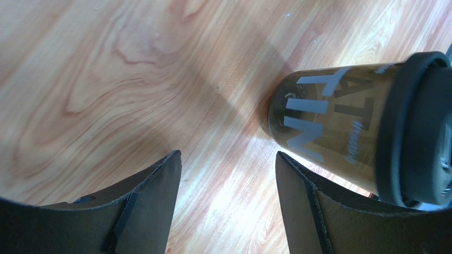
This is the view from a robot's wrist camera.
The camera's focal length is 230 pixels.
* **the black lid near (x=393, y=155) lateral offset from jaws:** Right: 74 millimeters
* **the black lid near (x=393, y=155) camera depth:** 101 millimeters
